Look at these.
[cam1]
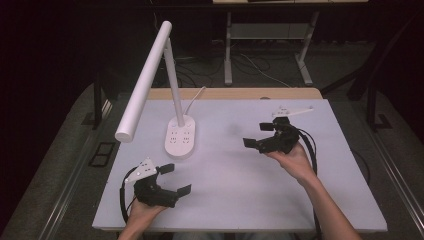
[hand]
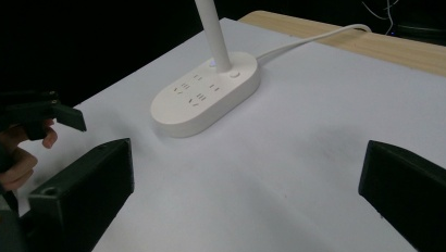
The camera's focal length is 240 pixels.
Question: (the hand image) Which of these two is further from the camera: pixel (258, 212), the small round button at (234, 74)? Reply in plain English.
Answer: Looks like the small round button at (234, 74).

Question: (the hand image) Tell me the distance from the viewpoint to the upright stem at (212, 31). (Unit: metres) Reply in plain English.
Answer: 0.310 m.

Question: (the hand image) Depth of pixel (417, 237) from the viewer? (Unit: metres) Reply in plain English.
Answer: I'd estimate 0.069 m.

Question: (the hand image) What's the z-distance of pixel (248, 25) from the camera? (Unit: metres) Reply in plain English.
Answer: Estimated at 0.513 m.

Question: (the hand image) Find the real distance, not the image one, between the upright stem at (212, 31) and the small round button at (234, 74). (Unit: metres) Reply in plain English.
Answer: It's about 0.067 m.

